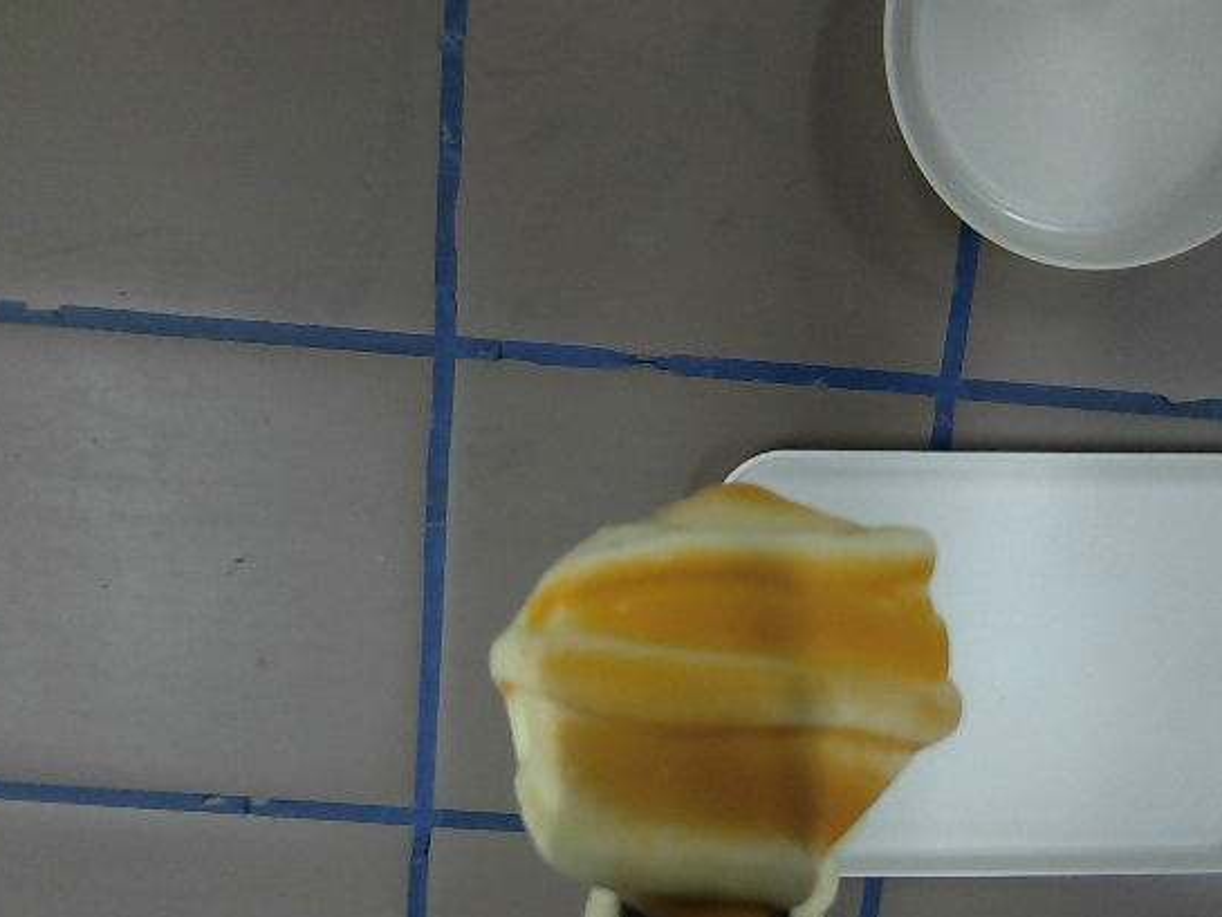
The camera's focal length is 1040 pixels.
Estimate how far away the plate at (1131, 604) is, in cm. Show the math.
Physical size ~ 22.0 cm
Opposite edges: (1031, 454), (1031, 873)
Size in the image = 873 - 454 = 419 px
Distance from the camera = focal length * physical size / size in the image = 1040 * 22.0 / 419 = 54.6 cm
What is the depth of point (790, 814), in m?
0.136
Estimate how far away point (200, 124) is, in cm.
45.0
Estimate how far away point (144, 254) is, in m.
0.461
